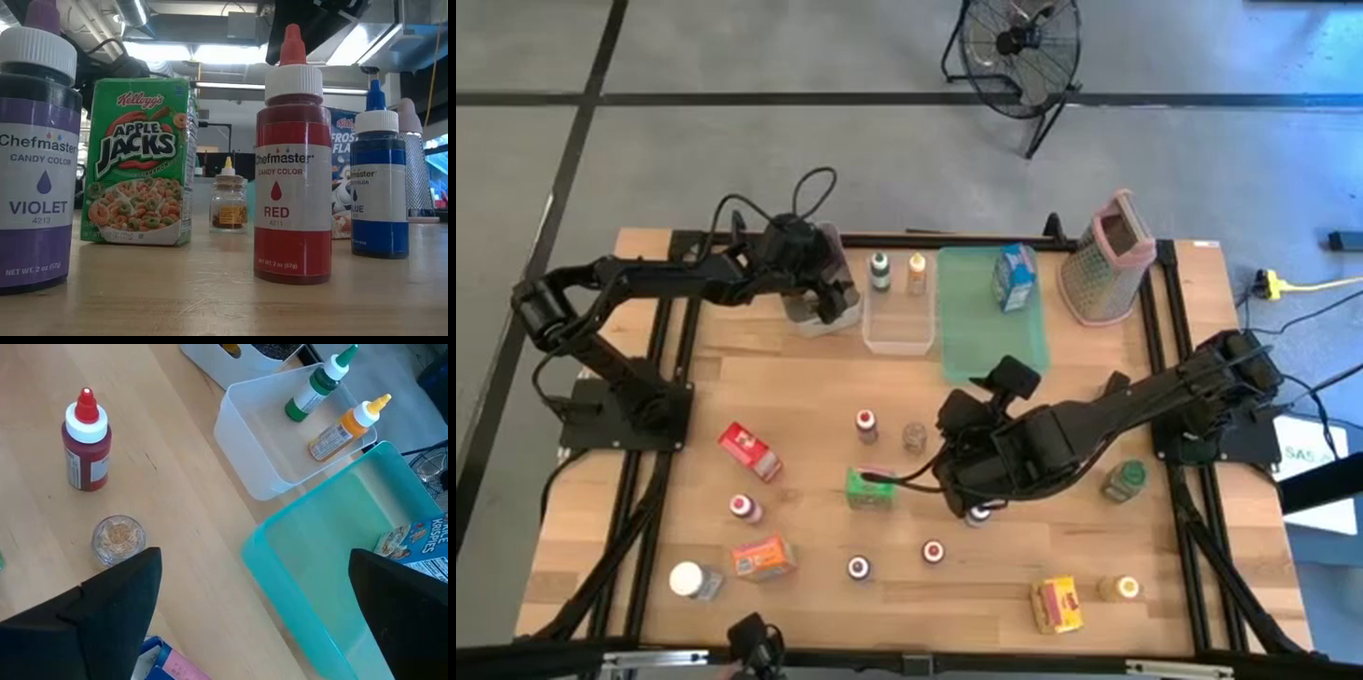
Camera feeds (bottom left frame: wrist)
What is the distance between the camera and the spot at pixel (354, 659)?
Maybe 33.6 cm.

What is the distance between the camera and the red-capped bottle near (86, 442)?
Maybe 21.9 cm.

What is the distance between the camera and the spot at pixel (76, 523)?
Maybe 27.6 cm.

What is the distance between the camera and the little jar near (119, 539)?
Maybe 22.9 cm.

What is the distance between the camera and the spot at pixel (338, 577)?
Maybe 36.8 cm.

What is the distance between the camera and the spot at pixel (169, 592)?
Maybe 28.7 cm.

